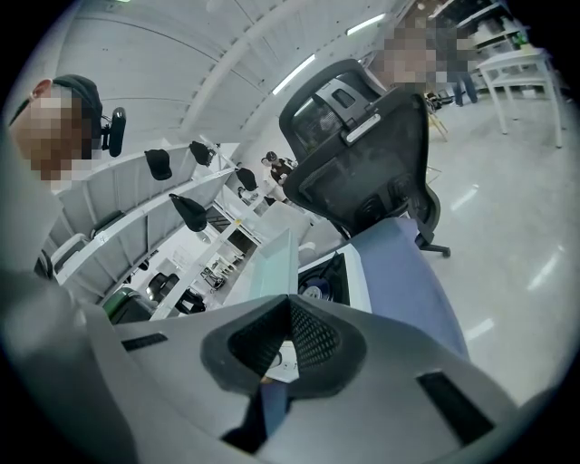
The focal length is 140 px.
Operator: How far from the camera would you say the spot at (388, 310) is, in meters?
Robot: 0.23
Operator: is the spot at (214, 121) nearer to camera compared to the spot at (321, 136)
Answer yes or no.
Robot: No
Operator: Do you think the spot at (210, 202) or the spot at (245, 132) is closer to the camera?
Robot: spot at (210, 202)
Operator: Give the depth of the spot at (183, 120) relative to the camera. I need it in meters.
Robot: 1.51
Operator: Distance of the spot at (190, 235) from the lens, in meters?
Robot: 3.48
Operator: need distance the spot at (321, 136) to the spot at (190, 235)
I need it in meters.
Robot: 4.37
